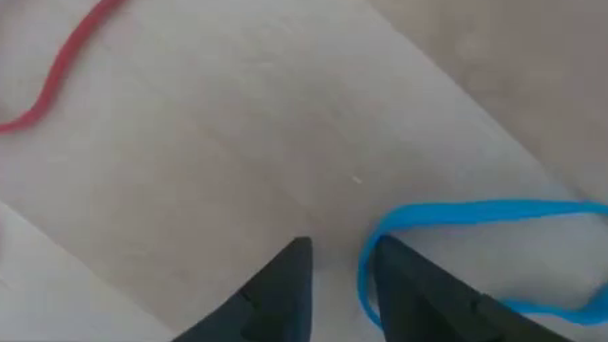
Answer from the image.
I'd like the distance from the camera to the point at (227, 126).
9.8 cm

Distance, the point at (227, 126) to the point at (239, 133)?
0.3 cm

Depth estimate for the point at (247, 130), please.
9.9 cm

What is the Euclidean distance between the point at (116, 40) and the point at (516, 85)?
8.8 cm

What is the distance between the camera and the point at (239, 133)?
9.9 cm

